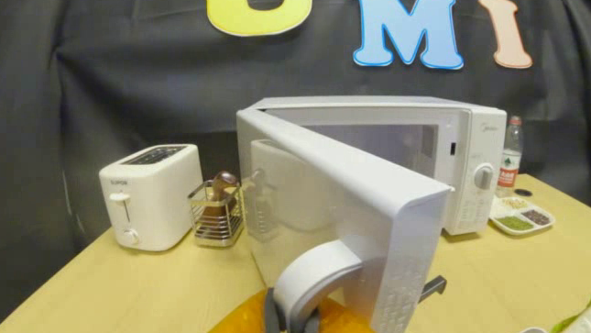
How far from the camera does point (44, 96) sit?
1.975 feet

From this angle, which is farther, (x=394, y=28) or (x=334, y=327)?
(x=394, y=28)

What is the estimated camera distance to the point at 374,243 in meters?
0.110

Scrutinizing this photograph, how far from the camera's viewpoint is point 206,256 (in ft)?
1.606

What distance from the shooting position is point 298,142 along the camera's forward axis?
0.615ft

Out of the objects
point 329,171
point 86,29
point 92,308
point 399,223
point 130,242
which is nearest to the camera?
point 399,223

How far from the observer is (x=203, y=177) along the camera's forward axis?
818 millimetres

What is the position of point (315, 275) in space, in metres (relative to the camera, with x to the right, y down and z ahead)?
(0.009, 0.054, 0.119)

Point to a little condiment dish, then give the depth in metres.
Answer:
(520, 217), 0.508 metres

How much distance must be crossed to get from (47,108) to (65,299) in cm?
64.4

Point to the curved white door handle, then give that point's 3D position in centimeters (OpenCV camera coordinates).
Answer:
[312,279], at (0.8, 5.5, 11.8)

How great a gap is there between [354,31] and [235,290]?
2.536 feet

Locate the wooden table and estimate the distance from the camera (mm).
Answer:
(111, 311), 318 mm

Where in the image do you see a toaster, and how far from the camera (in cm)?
(147, 192), 45.0 cm

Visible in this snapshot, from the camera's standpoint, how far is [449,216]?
48.7 cm

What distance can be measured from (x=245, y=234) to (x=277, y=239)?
13.03 inches

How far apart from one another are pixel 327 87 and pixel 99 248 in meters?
0.728

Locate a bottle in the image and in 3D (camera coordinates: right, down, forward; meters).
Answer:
(510, 155), at (0.552, -0.028, 0.602)

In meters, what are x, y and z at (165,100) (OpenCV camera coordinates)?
(-0.365, -0.210, 0.746)

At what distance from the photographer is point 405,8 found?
0.720 meters

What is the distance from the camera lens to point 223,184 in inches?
17.25

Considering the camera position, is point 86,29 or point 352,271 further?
point 86,29
